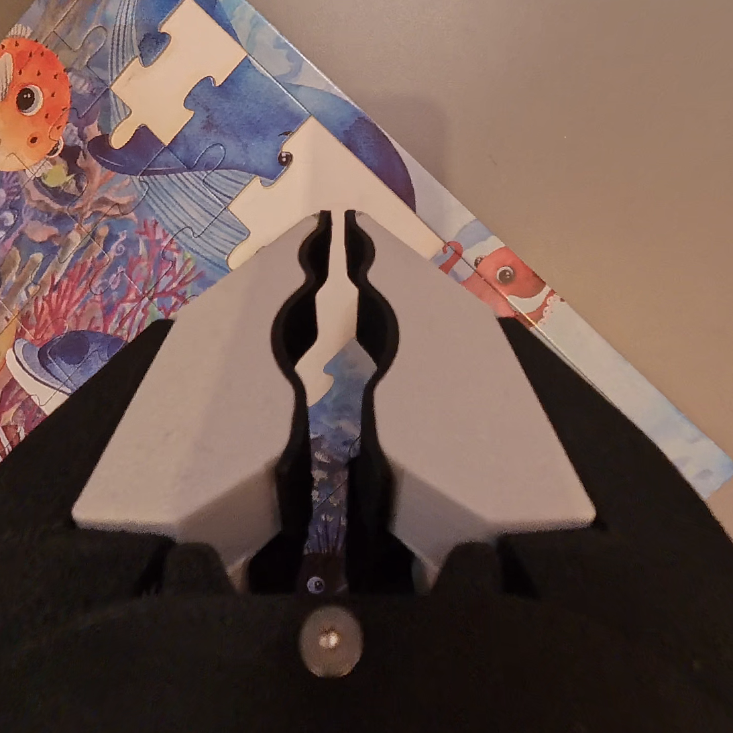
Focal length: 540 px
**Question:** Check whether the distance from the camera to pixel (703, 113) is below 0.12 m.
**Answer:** No.

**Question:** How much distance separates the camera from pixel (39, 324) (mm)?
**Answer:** 210 mm.

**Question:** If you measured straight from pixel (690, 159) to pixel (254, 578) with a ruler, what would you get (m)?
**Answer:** 0.211 m.

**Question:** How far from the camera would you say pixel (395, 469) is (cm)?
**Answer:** 7.4 cm.

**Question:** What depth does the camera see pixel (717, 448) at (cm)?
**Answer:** 19.0 cm.

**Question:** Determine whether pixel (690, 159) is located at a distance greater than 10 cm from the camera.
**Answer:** Yes.

